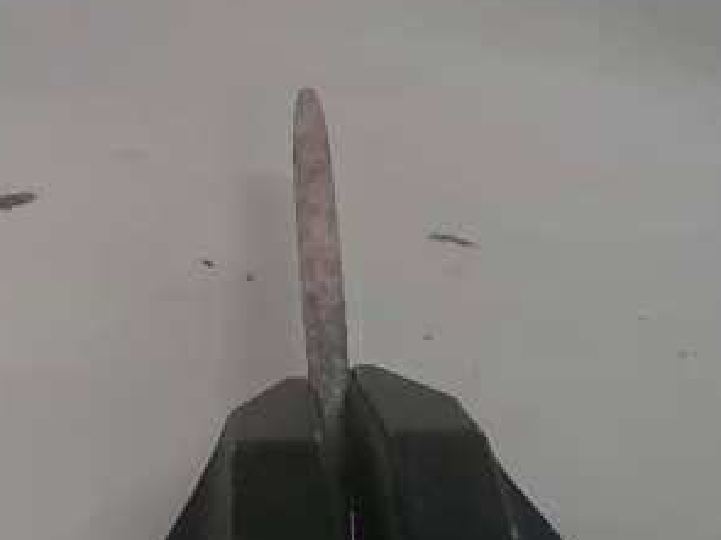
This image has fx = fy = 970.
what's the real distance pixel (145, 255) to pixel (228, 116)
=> 1.0 inches.
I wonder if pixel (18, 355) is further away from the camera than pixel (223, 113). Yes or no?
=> No.
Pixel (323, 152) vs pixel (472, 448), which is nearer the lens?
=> Pixel (472, 448).
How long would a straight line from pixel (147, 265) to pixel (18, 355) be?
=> 0.8 inches.
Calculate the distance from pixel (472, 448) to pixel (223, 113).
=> 3.0 inches.
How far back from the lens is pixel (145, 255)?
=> 4.9 inches.
